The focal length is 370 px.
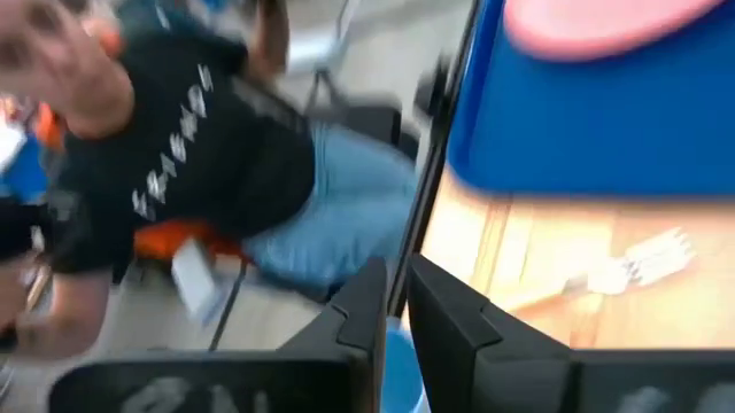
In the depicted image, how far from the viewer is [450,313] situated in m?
0.072

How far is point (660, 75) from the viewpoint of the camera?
34.7 centimetres

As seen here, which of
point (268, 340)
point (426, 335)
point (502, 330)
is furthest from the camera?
point (268, 340)

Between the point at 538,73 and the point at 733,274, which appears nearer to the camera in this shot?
the point at 733,274

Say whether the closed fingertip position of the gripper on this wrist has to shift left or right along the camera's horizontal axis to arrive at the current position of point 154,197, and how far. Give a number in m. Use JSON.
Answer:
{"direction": "left", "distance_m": 0.408}

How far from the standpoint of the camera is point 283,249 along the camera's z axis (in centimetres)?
89.1

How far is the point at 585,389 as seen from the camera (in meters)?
0.036

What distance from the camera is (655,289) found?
28.8 centimetres

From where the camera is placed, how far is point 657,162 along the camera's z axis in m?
0.320

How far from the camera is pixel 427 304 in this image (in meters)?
0.087

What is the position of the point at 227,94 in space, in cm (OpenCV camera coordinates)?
(-28.3, -22.4, 73.8)

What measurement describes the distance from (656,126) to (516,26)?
0.214 meters

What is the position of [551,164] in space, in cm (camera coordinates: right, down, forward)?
(18.8, -4.3, 37.8)

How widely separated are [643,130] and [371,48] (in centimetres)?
222.1

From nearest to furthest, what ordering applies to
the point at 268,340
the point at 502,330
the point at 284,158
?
the point at 502,330 → the point at 284,158 → the point at 268,340

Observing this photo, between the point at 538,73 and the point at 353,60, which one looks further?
the point at 353,60

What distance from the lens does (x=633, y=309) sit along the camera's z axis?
0.960 feet

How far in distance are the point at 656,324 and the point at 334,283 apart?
0.729 metres

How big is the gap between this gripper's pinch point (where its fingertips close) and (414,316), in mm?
16

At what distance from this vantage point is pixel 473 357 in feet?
0.203

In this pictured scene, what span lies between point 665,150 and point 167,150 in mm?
727

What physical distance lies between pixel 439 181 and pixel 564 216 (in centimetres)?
15.8

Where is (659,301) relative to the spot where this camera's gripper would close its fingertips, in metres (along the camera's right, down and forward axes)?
(0.215, 0.055, 0.175)

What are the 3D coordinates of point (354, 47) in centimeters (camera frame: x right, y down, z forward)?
(-10.1, -106.8, 247.7)

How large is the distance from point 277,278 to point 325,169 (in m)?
0.334

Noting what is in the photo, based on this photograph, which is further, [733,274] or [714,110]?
[714,110]

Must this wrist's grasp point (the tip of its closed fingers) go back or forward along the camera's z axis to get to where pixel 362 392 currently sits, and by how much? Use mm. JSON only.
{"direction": "back", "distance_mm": 64}
